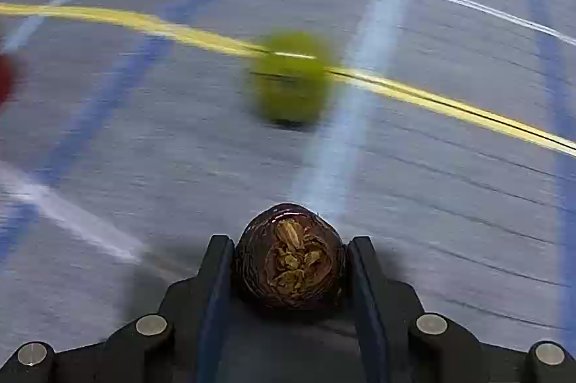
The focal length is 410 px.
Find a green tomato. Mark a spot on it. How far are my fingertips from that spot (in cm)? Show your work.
Where the fingertips would meet: at (292, 255), depth ≈ 12.9 cm
Green tomato: at (290, 70), depth ≈ 14.4 cm
Forward = object depth - fingertip depth = 14.4 - 12.9 = 1.5 cm
Right of the fingertips ≈ -0.1 cm
Down from the fingertips ≈ -6.3 cm
Total distance = √(forward² + right² + down²) = √(1.5² + (-0.1)² + (-6.3)²) = 6.5 cm
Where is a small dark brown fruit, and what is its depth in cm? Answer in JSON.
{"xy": [290, 255], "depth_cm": 10.6}
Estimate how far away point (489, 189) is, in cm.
14.6
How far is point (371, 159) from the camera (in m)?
0.155
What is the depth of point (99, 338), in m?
0.108
